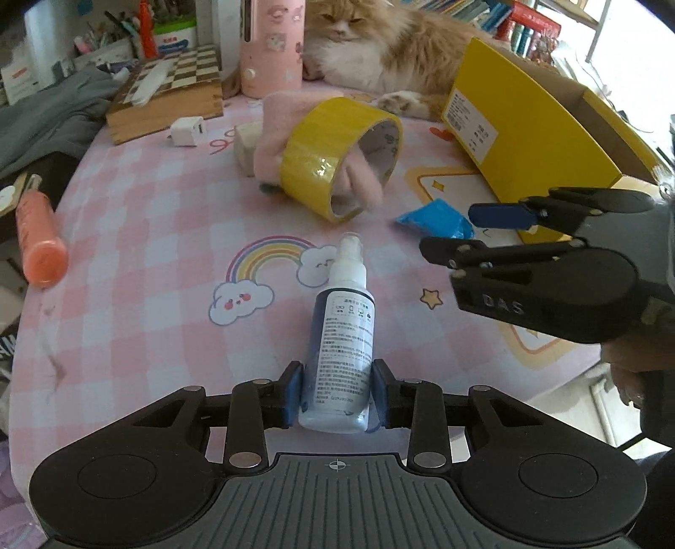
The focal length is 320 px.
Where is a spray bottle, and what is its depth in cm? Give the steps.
Position in the image: (338, 338)
Opposite edges: (311, 329), (373, 337)
Size in pixels = sqrt((373 - 311)^2 + (337 - 329)^2) = 63 px
True size: about 2.9 cm
Distance = focal length * true size / size in pixels = 320 * 2.9 / 63 = 14.7 cm
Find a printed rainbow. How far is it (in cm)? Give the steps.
Position in the image: (266, 258)
Opposite edges: (227, 271), (308, 241)
Size in pixels = sqrt((308 - 227)^2 + (271 - 241)^2) = 86 px
True size: about 5.9 cm
Distance = focal length * true size / size in pixels = 320 * 5.9 / 86 = 22.0 cm
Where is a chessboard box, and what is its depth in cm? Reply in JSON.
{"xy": [169, 97], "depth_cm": 26.5}
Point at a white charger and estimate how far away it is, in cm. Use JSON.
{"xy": [188, 131], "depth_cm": 25.8}
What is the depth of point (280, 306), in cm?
18.7
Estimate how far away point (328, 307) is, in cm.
14.7
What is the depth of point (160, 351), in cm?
16.1
